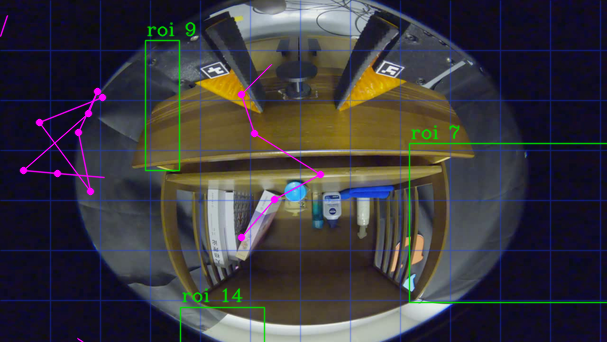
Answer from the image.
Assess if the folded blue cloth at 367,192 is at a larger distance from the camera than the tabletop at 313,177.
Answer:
Yes
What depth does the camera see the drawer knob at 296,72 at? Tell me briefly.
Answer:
That's 0.103 meters.
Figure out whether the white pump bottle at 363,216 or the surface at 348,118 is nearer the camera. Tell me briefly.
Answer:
Going with the surface at 348,118.
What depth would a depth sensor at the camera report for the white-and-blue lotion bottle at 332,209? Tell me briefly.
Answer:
That's 0.480 meters.
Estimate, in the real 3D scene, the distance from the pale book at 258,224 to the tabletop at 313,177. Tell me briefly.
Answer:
It comes to 0.244 meters.
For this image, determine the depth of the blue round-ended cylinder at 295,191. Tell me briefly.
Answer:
Its depth is about 0.220 meters.
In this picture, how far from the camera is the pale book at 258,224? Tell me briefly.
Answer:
The depth is 0.356 meters.
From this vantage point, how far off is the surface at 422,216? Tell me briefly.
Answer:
Around 0.721 meters.
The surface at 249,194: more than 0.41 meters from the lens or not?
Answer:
Yes
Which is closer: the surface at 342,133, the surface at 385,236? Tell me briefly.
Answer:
The surface at 342,133, by the look of it.
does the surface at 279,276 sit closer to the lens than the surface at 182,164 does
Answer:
No
